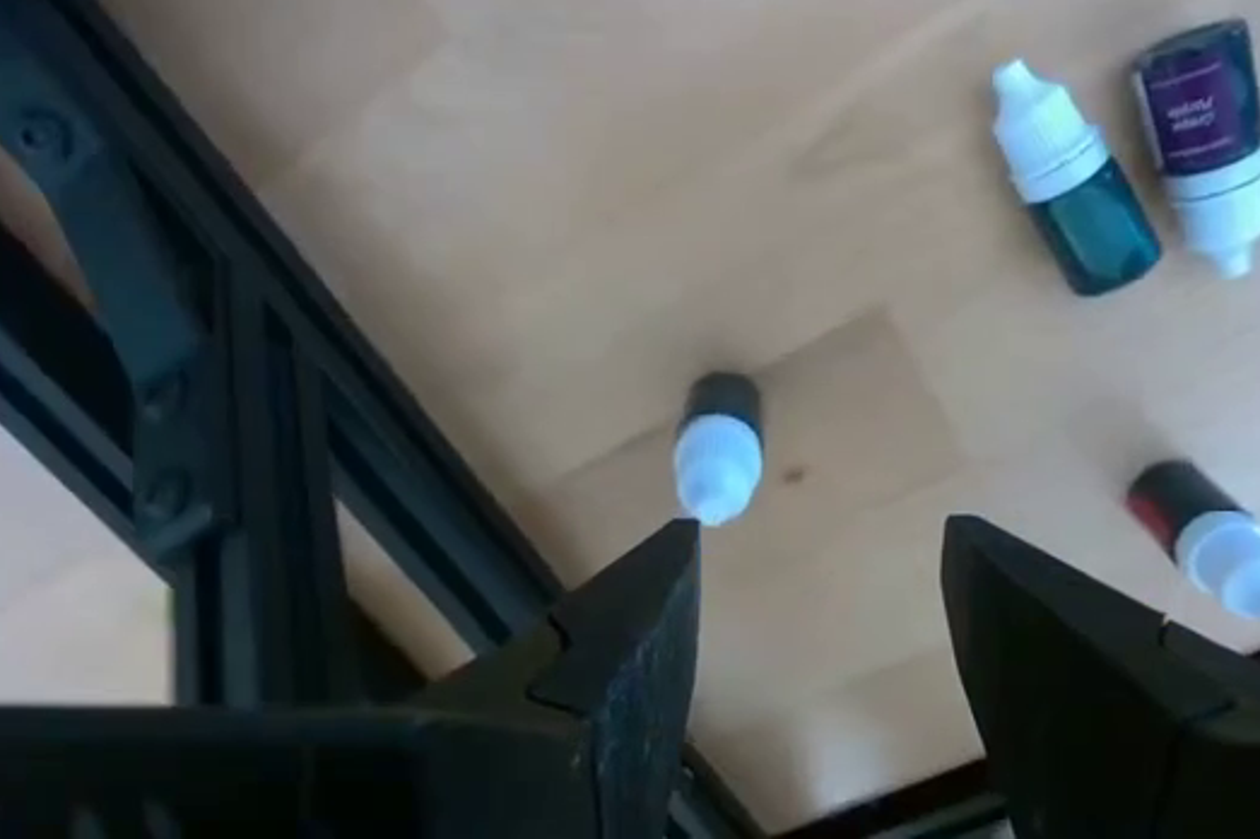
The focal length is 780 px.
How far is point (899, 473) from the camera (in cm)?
21.0
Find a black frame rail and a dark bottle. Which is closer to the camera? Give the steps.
Black frame rail: pixel (208, 403), depth ≈ 14.1 cm
Dark bottle: pixel (1066, 174), depth ≈ 16.2 cm
Compare the depths: 14.1 < 16.2
Answer: black frame rail
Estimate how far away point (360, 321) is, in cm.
18.9
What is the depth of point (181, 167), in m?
0.16
